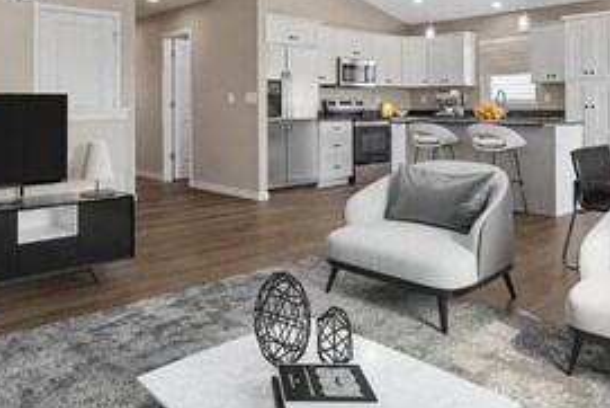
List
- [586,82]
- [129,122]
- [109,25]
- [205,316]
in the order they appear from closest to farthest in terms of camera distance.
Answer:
[205,316]
[129,122]
[109,25]
[586,82]

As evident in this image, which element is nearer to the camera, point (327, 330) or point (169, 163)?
point (327, 330)

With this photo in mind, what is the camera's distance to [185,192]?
7.39 meters

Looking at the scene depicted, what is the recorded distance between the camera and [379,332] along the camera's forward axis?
10.00ft

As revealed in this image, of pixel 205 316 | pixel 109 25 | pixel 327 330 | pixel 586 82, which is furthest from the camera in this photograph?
pixel 586 82

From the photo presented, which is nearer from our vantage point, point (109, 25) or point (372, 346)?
point (372, 346)

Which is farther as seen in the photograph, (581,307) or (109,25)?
(109,25)

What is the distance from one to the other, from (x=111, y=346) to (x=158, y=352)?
0.25 metres

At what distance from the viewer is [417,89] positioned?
9645mm

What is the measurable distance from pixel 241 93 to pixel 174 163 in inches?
85.4

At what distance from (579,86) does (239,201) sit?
4500mm

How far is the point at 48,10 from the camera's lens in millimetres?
5641

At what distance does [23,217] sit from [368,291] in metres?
2.15

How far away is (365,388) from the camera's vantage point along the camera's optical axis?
169 cm

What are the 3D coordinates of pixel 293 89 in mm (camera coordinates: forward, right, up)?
(7635, -139, 1539)

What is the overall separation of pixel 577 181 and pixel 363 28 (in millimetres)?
5544

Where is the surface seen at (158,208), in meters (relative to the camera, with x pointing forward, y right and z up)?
(6.40, -1.52, 0.00)

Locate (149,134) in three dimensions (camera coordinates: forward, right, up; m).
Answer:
(8.63, -2.23, 1.07)

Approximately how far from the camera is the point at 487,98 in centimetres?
890

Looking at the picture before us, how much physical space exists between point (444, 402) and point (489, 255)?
1.59 meters

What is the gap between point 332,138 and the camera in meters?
7.94

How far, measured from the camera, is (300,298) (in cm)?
186

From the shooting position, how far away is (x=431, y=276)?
3020 mm
